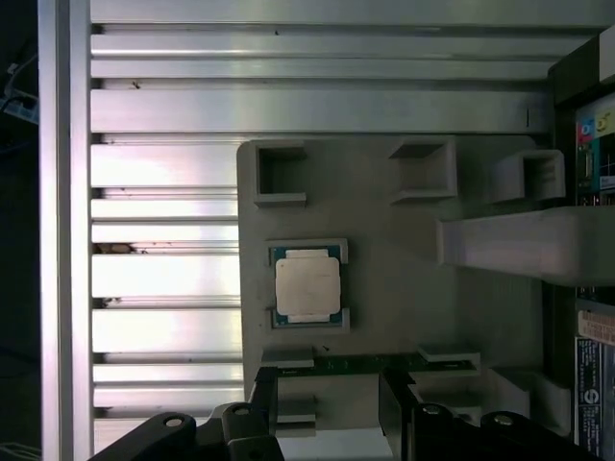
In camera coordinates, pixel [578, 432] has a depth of 26 centimetres.
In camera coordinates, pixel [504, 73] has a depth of 28 centimetres.
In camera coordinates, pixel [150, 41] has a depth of 27 centimetres.
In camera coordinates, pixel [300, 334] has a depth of 26 centimetres.
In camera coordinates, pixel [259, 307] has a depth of 27 centimetres.
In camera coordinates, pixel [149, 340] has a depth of 27 centimetres.
